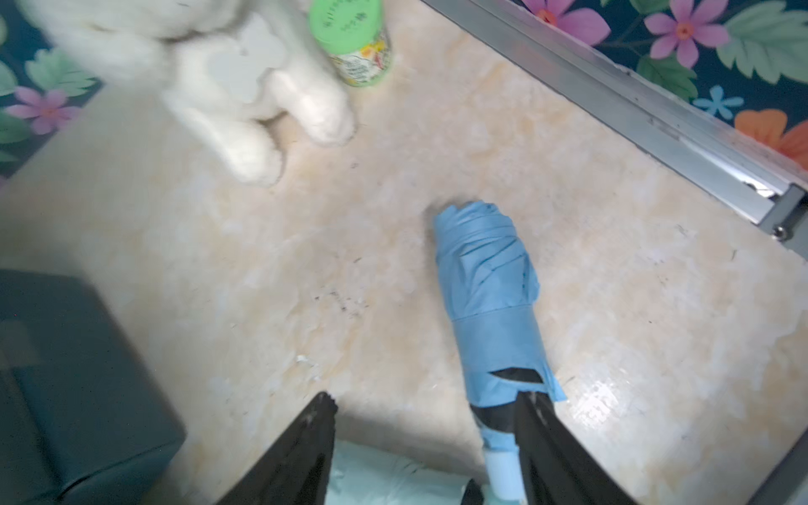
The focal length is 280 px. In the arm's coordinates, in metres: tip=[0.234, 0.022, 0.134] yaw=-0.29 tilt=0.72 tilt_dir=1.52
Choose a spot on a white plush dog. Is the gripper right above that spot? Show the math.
White plush dog: pixel (209, 65)
Spot straight below the gripper: (448, 358)
Gap right in the image ≈ -0.156 m
Gap up in the image ≈ 0.186 m
Image right, in the arm's axes = (cos(yaw), sin(yaw)) = (cos(-0.29), sin(-0.29)) = (0.958, -0.286)
Image up, in the arm's axes = (-sin(yaw), cos(yaw)) = (0.286, 0.958)
Move = gap right × image right + gap up × image up = -0.156 × (0.958, -0.286) + 0.186 × (0.286, 0.958) = (-0.096, 0.223) m
New position = tip + move = (0.234, 0.022) + (-0.096, 0.223) = (0.138, 0.245) m
Distance to move = √((-0.096)² + 0.223²) = 0.243 m
Lined up (within 0.02 m)? 0.243 ≥ 0.02, so no
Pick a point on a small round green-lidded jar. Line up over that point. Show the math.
Small round green-lidded jar: pixel (347, 26)
Spot straight below the gripper: (448, 358)
Gap right in the image ≈ -0.081 m
Gap up in the image ≈ 0.260 m
Image right, in the arm's axes = (cos(yaw), sin(yaw)) = (cos(-0.29), sin(-0.29)) = (0.958, -0.286)
Image up, in the arm's axes = (-sin(yaw), cos(yaw)) = (0.286, 0.958)
Move = gap right × image right + gap up × image up = -0.081 × (0.958, -0.286) + 0.260 × (0.286, 0.958) = (-0.003, 0.272) m
New position = tip + move = (0.234, 0.022) + (-0.003, 0.272) = (0.231, 0.294) m
Distance to move = √((-0.003)² + 0.272²) = 0.272 m
Already lined up (within 0.02 m)? 0.272 ≥ 0.02, so no
